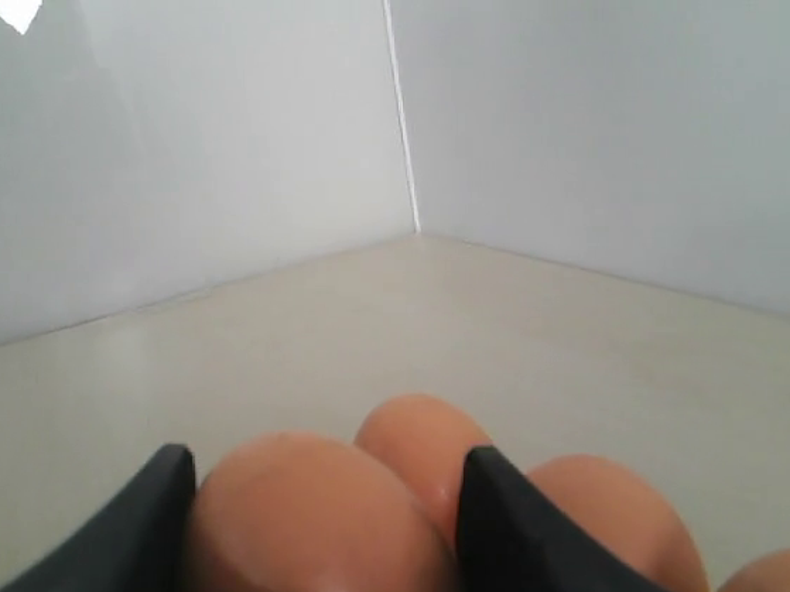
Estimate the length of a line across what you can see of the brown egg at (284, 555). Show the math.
Physical size ≈ 3.8 cm
Edges: (185, 555), (450, 555)
Size in the image = 450 − 185 = 265 px
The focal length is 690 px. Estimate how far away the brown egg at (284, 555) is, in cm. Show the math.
Distance from the camera = focal length × physical size / size in the image = 690 × 3.8 / 265 = 9.9 cm
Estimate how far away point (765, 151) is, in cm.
34.9
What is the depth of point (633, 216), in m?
0.44
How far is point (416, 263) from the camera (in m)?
0.60
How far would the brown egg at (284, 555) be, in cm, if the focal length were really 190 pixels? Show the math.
Distance from the camera = focal length × physical size / size in the image = 190 × 3.8 / 265 = 2.7 cm
